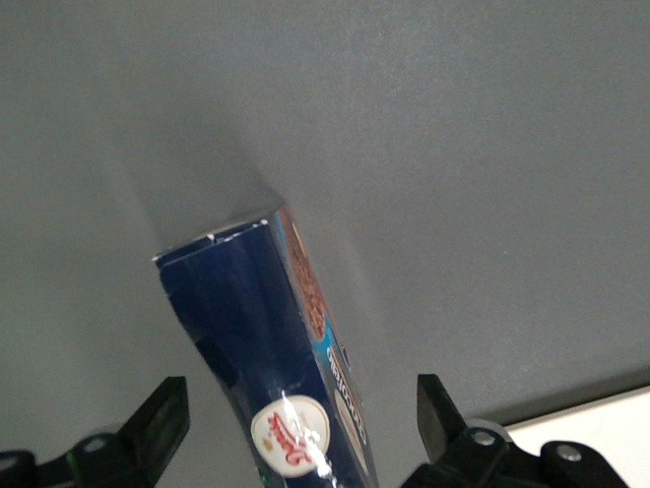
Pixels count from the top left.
Operator: Could you tell me the side and height adjustment to line the gripper up with the cookie box at (249, 325)? Answer in cm. Return JSON. Positive means left and down.
Robot: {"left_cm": 1.3, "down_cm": -3.4}
